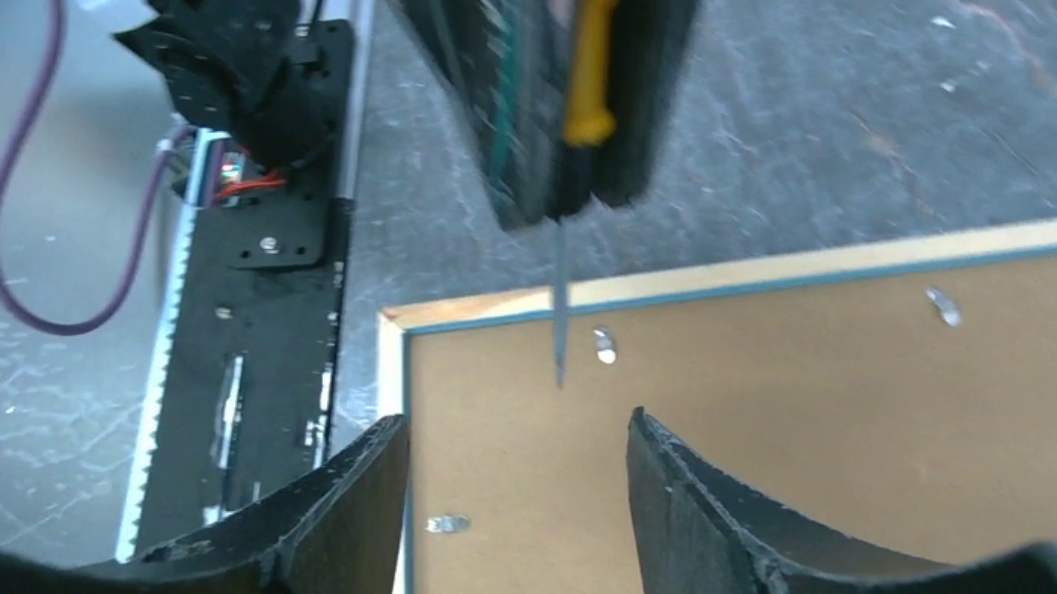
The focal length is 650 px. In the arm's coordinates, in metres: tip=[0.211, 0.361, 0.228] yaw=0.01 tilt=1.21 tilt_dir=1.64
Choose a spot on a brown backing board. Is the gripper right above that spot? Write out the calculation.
Brown backing board: pixel (965, 442)
Spot straight below the gripper: (580, 510)
Error right in the picture ~ 0.194 m
Error up in the picture ~ 0.030 m
Picture right, in the arm's axes = (cos(yaw), sin(yaw)) = (cos(0.01), sin(0.01)) = (1.000, 0.010)
Picture up, in the arm's axes = (-sin(yaw), cos(yaw)) = (-0.010, 1.000)
Move = error right * picture right + error up * picture up = 0.194 * (1.000, 0.010) + 0.030 * (-0.010, 1.000) = (0.194, 0.032) m
Target = tip + move = (0.211, 0.361) + (0.194, 0.032) = (0.405, 0.393) m
Length of the move = sqrt(0.194**2 + 0.032**2) = 0.197 m
Lined up (within 0.02 m)? 0.197 >= 0.02, so no
